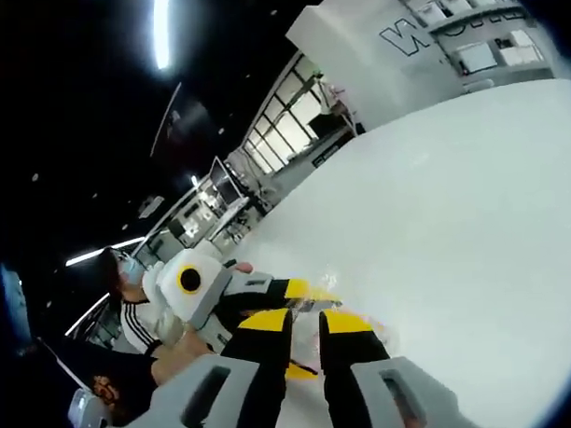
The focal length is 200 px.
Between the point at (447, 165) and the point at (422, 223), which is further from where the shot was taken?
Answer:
The point at (447, 165).
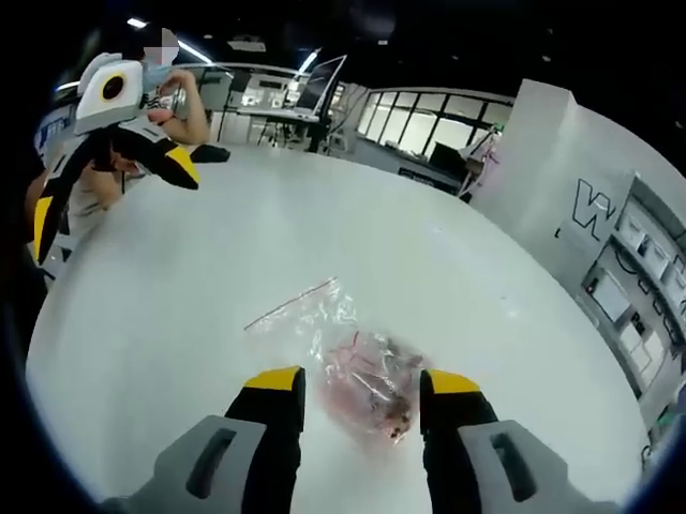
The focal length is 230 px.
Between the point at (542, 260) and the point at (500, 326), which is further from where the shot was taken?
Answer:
The point at (542, 260).
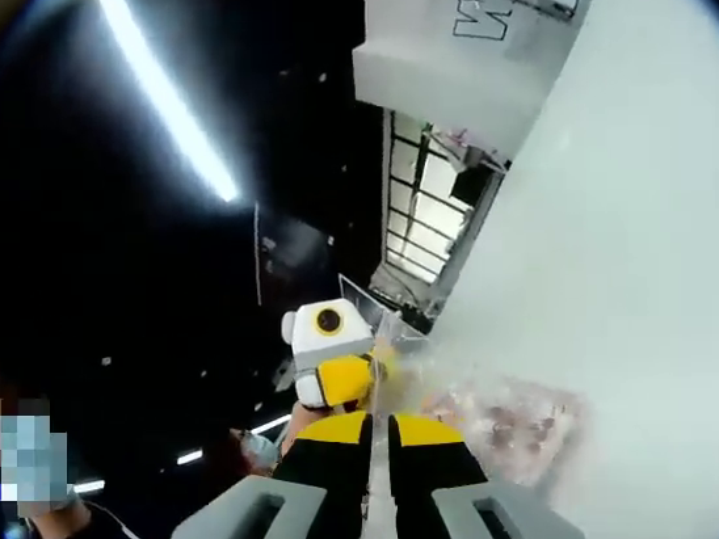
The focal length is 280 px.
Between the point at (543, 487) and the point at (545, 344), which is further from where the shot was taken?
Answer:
The point at (545, 344).
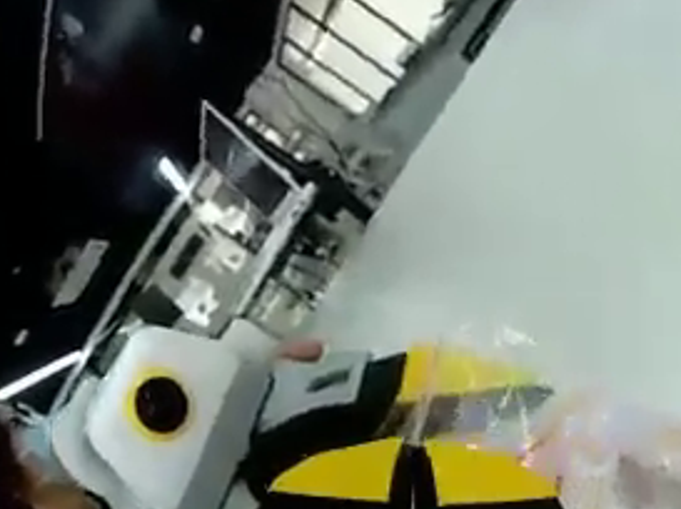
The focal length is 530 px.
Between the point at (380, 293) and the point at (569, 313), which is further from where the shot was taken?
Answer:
The point at (380, 293).
